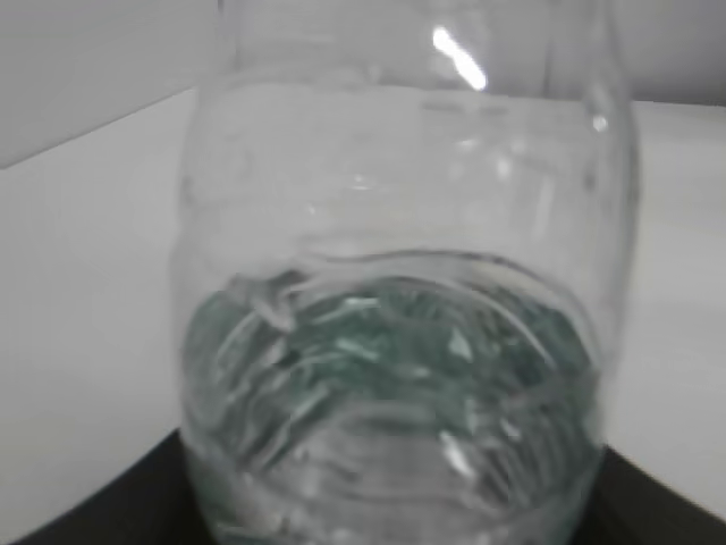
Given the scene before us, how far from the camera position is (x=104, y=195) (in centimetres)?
36.6

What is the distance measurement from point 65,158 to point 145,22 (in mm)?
191

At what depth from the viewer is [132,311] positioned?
252 millimetres

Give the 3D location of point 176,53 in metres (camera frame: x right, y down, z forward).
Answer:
(-0.195, -0.209, 0.588)

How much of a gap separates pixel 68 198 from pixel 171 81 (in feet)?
0.874

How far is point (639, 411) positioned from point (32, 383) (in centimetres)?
23.1

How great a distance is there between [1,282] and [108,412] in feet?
0.394

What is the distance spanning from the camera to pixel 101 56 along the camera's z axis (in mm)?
499

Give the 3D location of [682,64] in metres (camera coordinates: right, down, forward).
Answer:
(0.321, -0.191, 0.566)

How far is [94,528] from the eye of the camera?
2.72 inches

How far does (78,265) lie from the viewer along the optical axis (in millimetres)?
288

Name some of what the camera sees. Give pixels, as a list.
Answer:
- cestbon bottle [398, 340]

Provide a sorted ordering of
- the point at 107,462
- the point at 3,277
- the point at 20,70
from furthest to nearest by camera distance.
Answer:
1. the point at 20,70
2. the point at 3,277
3. the point at 107,462

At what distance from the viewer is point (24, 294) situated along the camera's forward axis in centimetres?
26.3

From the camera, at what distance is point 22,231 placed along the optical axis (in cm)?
31.9

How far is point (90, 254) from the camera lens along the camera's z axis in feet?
0.976

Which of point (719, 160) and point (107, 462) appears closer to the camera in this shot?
point (107, 462)

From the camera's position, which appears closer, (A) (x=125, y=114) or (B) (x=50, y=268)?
(B) (x=50, y=268)
